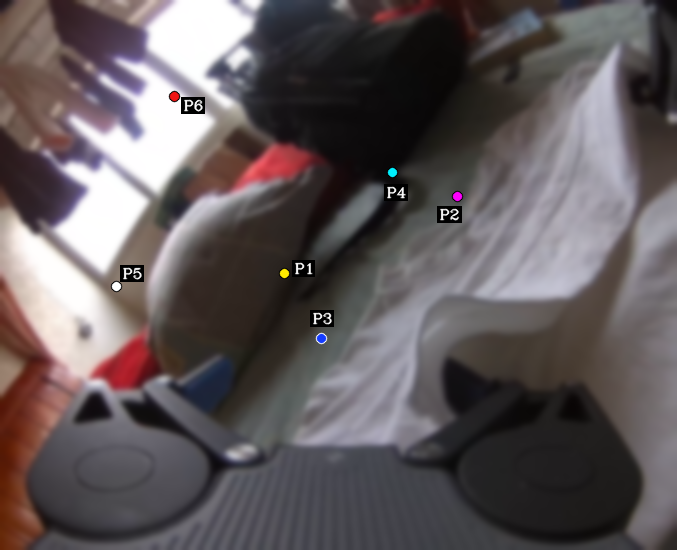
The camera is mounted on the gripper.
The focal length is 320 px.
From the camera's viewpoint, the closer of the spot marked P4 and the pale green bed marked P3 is the pale green bed marked P3.
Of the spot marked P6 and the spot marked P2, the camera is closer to the spot marked P2.
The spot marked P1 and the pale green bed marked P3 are 7.0 inches apart.
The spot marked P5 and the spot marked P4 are 94.0 inches apart.
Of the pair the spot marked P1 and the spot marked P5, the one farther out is the spot marked P5.
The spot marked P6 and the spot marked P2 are 95.6 inches apart.
